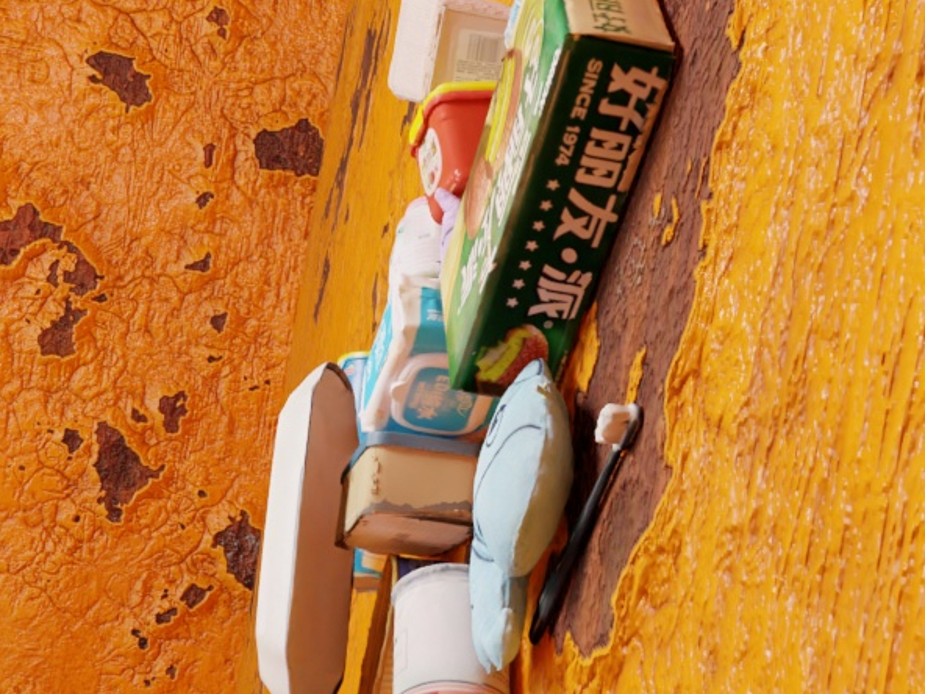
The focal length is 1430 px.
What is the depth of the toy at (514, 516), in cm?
76.9
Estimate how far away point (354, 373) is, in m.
1.273
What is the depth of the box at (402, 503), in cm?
100.9
